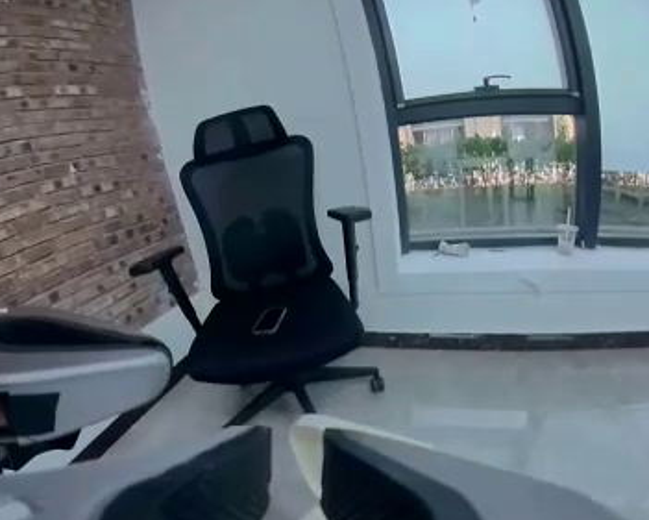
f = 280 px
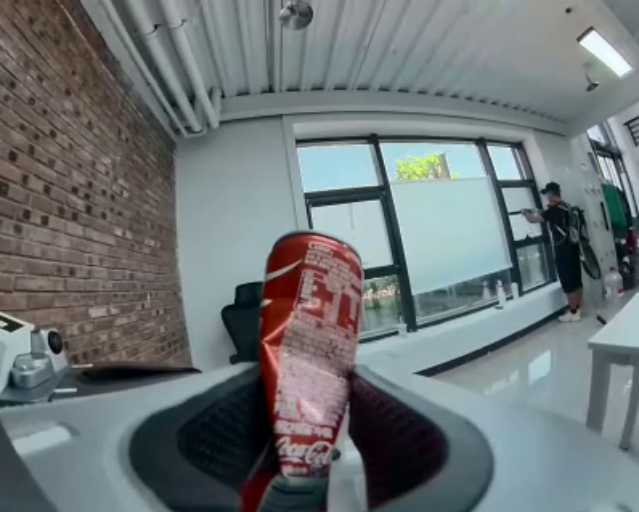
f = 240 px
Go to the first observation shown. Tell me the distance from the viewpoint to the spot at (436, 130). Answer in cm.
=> 121.1 cm
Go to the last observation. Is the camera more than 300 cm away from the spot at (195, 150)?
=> no
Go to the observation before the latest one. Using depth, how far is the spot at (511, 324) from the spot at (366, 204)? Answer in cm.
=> 79.4 cm
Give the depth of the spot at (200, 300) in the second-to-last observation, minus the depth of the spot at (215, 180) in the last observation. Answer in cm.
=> -38.9 cm
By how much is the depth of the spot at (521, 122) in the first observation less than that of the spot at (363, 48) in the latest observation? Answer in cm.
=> 50.4 cm
